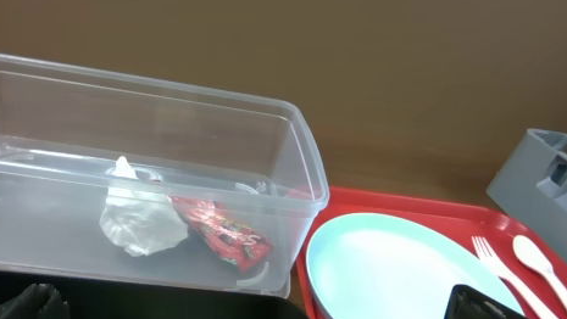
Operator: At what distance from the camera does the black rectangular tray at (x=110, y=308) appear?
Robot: 24.7 cm
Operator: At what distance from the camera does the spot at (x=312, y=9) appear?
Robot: 55.8 cm
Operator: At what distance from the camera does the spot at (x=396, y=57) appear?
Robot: 61.1 cm
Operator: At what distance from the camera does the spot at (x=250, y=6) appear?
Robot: 54.5 cm
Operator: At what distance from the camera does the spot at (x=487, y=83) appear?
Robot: 65.3 cm
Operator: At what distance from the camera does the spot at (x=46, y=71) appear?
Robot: 36.7 cm
